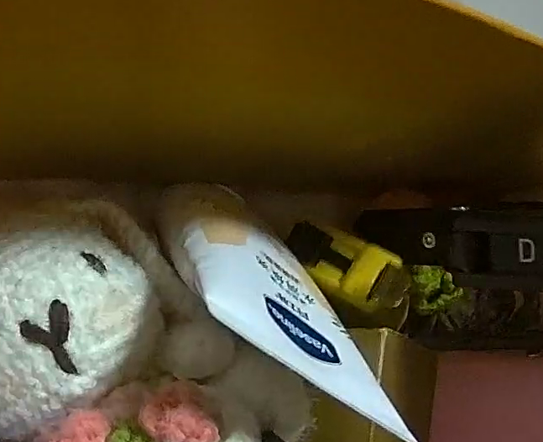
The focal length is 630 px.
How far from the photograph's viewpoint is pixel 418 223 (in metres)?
0.20

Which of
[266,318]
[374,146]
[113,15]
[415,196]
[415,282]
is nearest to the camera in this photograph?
[113,15]

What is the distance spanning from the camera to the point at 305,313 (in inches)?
5.51

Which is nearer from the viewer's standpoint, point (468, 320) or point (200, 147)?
point (200, 147)

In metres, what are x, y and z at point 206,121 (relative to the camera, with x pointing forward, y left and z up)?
(0.151, 0.015, 0.024)

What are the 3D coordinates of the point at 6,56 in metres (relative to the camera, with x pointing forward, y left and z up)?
(0.103, 0.046, 0.031)

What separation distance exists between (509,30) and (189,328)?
97mm

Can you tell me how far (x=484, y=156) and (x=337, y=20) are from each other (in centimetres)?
11.9

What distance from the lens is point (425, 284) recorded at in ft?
0.69

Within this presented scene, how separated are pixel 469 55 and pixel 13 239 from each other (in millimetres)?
112

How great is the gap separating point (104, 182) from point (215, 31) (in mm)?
86

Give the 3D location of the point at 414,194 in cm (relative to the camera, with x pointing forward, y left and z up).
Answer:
(23.8, -5.5, 1.1)

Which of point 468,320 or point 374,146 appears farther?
point 468,320

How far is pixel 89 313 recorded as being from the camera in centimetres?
13.0

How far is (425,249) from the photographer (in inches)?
7.76

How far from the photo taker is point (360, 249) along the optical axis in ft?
0.65

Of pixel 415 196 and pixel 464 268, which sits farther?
pixel 415 196

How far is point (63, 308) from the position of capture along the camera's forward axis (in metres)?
0.13

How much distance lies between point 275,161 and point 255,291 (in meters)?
0.07

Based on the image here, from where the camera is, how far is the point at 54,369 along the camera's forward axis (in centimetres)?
12.3

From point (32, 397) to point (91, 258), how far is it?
1.34 inches

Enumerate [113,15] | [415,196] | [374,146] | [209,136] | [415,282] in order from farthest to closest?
[415,196], [415,282], [374,146], [209,136], [113,15]

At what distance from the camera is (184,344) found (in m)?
0.14
